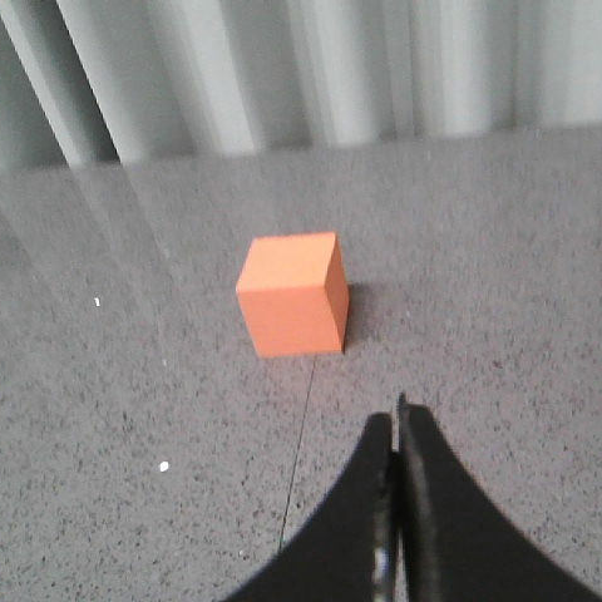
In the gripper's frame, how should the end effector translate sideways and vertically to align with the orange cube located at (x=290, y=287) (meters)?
You'd move 0.068 m left and 0.068 m down.
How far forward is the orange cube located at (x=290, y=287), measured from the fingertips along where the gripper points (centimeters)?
Looks like 27.0 cm.
